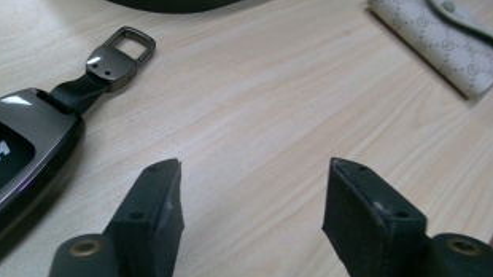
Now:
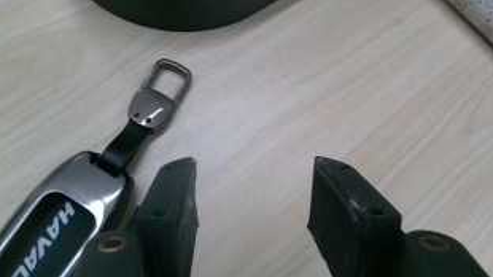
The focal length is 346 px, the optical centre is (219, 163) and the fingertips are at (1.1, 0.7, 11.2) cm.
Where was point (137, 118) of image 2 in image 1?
[95, 69]
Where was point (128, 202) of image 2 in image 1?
[77, 143]
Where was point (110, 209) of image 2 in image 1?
[55, 144]
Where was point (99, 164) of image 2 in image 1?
[47, 100]
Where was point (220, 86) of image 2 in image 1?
[183, 60]
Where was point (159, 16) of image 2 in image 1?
out of view
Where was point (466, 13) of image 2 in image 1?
[402, 32]
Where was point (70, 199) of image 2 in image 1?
[8, 128]
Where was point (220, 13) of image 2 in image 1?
out of view
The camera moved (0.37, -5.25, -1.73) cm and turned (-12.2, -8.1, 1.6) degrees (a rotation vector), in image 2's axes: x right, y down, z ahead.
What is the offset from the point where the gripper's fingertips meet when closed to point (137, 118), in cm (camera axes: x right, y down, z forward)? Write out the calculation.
Match in image 1: (95, 69)
Lens distortion: small
With the camera's turn undone = (95, 69) rotated by (12.2, 8.1, -1.6) degrees = (136, -7)
Disparity in y = -7 − 118 = -125 px
Pixels from centre = -7 − 163 = -170 px
Depth = (focal length × move down − pixels from centre × move ahead) / disparity = (346 × (-5.25) − (-170) × (-1.73)) / (-125) = (-1816.5 − 294.1) / (-125) = -2110.6 / (-125) = 16.9 cm
Right of the camera = (x − centre x) × depth / focal length = (137 − 219) × 16.9 / 346 = -4.0 cm
Down from the camera = (y − centre y) × depth / focal length = (118 − 163) × 16.9 / 346 = -2.2 cm
From the fingertips = (right, down, depth) − fingertips = (-4.0, -2.2, 16.9) − (1.1, 0.7, 11.2) = (-5.1, -2.9, 5.7) cm
Between the fingers? no
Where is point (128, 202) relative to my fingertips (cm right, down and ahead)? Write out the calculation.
Match in image 1: (77, 143)
Lens distortion: small
With the camera's turn undone = (77, 143) rotated by (12.2, 8.1, -1.6) degrees = (126, 73)
Disparity in y = 73 − 202 = -129 px
Pixels from centre = 73 − 163 = -90 px
Depth = (focal length × move down − pixels from centre × move ahead) / disparity = (346 × (-5.25) − (-90) × (-1.73)) / (-129) = (-1816.5 − 155.7) / (-129) = -1972.2 / (-129) = 15.3 cm
Right of the camera = (x − centre x) × depth / focal length = (128 − 219) × 15.3 / 346 = -4.0 cm
Down from the camera = (y − centre y) × depth / focal length = (202 − 163) × 15.3 / 346 = 1.7 cm
From the fingertips = (right, down, depth) − fingertips = (-4.0, 1.7, 15.3) − (1.1, 0.7, 11.2) = (-5.1, 1.0, 4.1) cm
Between the fingers? no
